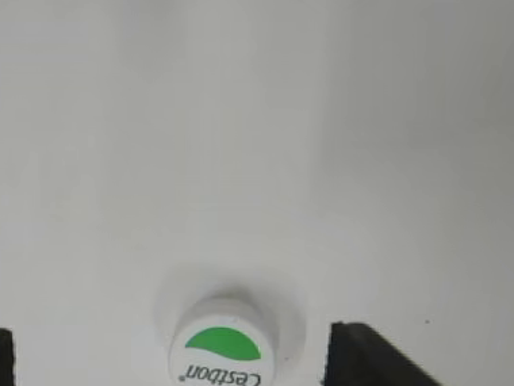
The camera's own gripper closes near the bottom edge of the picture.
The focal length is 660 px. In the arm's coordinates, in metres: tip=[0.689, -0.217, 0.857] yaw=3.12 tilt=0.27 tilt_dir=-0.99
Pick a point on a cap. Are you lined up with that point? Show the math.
Cap: pixel (222, 356)
Going straight down, the gripper lands at: (203, 276)
Error right in the picture ≈ 0.006 m
Error up in the picture ≈ -0.021 m
Picture right, in the arm's axes = (cos(yaw), sin(yaw)) = (cos(3.12), sin(3.12)) = (-1.000, 0.022)
Picture up, in the arm's axes = (-sin(yaw), cos(yaw)) = (-0.022, -1.000)
Move = error right · picture right + error up · picture up = 0.006 · (-1.000, 0.022) + (-0.021) · (-0.022, -1.000) = (-0.006, 0.021) m
New position = tip + move = (0.689, -0.217) + (-0.006, 0.021) = (0.683, -0.196) m
Distance to move = √((-0.006)² + 0.021²) = 0.022 m
Lined up (within 0.02 m)? 0.022 ≥ 0.02, so no
